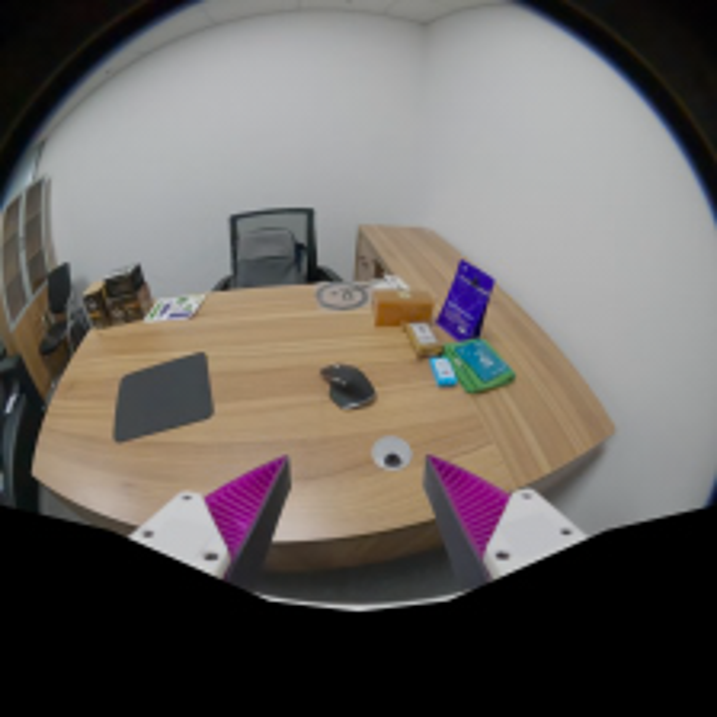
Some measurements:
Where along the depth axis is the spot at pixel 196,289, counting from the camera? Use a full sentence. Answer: By my estimate, the spot at pixel 196,289 is 1866 millimeters from the camera.
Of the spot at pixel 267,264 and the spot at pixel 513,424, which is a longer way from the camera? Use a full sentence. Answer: Between the spot at pixel 513,424 and the spot at pixel 267,264, the one that lies farther from the camera is the spot at pixel 267,264.
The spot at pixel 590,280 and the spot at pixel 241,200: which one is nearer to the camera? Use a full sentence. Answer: When the spot at pixel 590,280 and the spot at pixel 241,200 are compared by distance to the camera, the closer is the spot at pixel 590,280.
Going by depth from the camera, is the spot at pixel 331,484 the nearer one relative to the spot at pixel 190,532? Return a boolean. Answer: false
